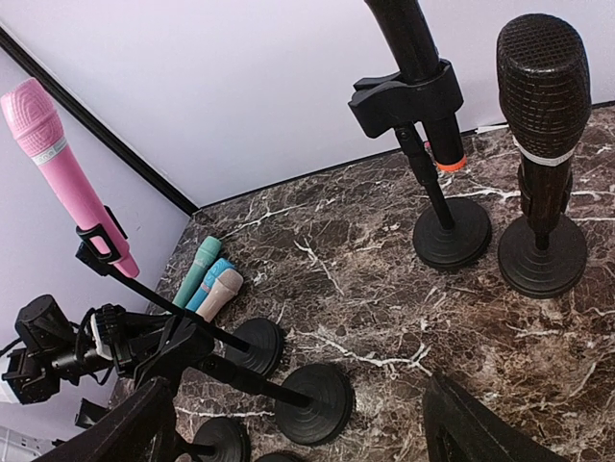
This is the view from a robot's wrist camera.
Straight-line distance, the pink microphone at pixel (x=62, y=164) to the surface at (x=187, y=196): 29.5 inches.
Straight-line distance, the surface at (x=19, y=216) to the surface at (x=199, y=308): 20.5 inches.
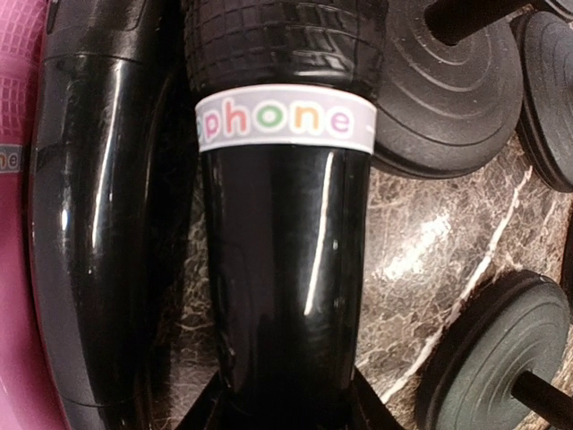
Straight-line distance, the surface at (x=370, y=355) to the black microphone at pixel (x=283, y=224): 3.6 inches.
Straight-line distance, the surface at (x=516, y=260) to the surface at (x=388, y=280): 3.1 inches.
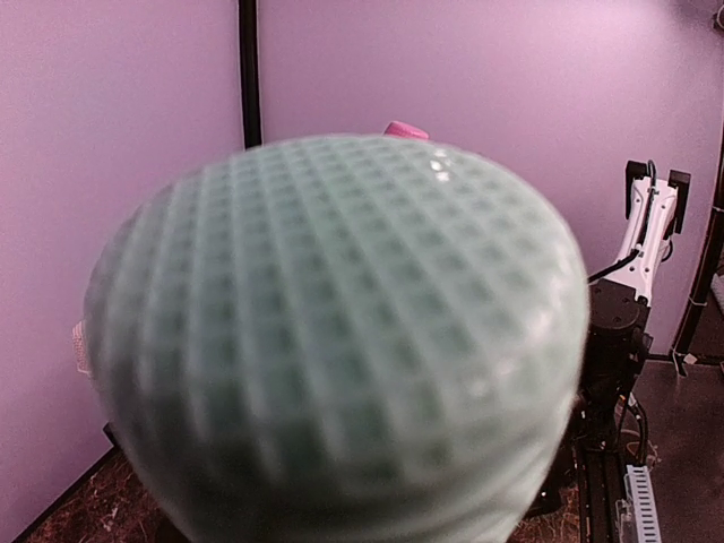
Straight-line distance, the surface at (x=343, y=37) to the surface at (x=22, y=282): 28.3 inches.
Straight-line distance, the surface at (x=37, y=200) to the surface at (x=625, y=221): 38.8 inches.
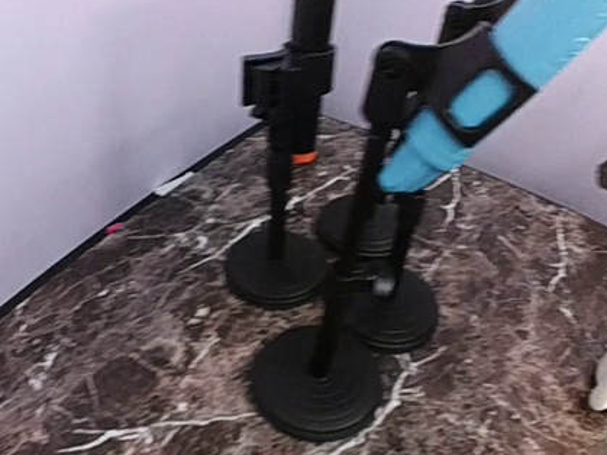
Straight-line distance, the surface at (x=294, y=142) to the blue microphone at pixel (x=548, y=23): 11.1 inches.
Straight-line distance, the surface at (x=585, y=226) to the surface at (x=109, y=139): 25.6 inches.
